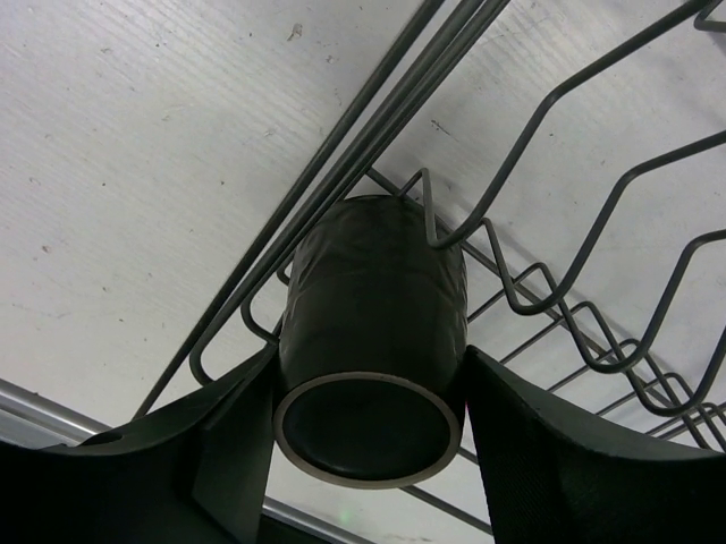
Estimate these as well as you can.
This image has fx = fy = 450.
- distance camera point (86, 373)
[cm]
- 26.3cm
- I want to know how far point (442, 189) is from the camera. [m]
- 0.186m
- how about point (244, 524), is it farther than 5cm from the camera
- yes
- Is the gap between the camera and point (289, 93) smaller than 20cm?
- yes
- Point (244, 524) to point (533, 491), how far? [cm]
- 6.7cm
